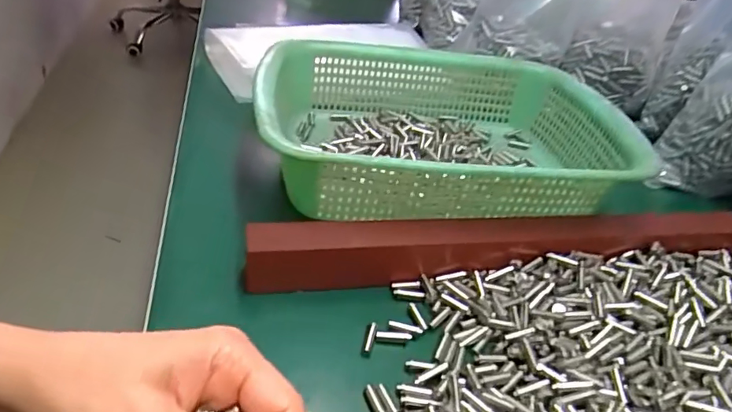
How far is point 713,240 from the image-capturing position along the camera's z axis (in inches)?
15.59

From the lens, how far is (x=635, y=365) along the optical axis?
300 millimetres

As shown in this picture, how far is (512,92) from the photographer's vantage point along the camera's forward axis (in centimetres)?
53.8

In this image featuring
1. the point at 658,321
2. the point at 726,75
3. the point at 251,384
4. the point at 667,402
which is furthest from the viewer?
the point at 726,75

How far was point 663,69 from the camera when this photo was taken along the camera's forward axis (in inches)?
22.35

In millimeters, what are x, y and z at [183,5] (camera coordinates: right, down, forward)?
(-885, -973, 2446)

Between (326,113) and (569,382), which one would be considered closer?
(569,382)

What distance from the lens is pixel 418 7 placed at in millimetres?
779

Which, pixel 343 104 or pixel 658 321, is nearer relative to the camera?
pixel 658 321

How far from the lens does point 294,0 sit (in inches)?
43.67

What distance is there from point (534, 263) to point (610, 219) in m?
0.077

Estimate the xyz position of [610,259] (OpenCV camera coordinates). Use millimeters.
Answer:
(183, 40, 378)

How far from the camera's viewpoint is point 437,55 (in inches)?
19.98

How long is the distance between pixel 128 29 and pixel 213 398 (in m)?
2.791

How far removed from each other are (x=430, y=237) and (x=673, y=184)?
315 mm

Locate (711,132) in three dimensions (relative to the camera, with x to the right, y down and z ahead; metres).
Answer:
(0.323, -0.069, 0.473)

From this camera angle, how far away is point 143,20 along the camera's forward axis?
2.474 meters

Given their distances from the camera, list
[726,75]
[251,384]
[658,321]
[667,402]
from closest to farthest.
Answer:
[251,384] → [667,402] → [658,321] → [726,75]

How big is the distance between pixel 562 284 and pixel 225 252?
0.243 meters

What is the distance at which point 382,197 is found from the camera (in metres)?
0.354

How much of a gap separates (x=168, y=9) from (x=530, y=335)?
258.3 centimetres

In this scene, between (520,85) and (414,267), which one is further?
(520,85)

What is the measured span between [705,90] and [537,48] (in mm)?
170
